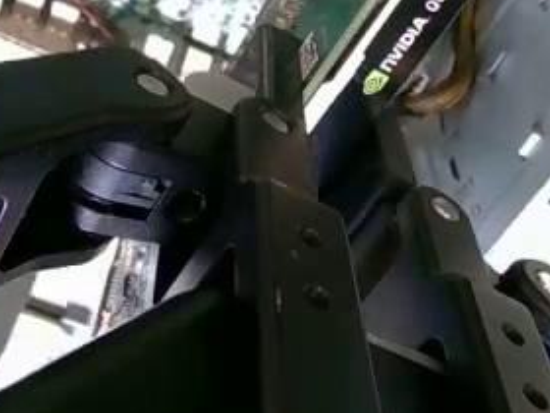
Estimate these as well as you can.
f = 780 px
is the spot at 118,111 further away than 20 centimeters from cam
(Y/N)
N
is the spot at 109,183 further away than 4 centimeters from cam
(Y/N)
Y
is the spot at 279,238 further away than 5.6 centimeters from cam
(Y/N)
Y
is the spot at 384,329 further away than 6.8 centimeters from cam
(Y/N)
Y
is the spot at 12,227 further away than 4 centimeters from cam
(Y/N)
Y
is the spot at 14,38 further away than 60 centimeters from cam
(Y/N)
N
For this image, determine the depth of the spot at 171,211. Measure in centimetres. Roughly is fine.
around 11 centimeters
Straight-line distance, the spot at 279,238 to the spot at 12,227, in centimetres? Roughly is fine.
around 3 centimeters
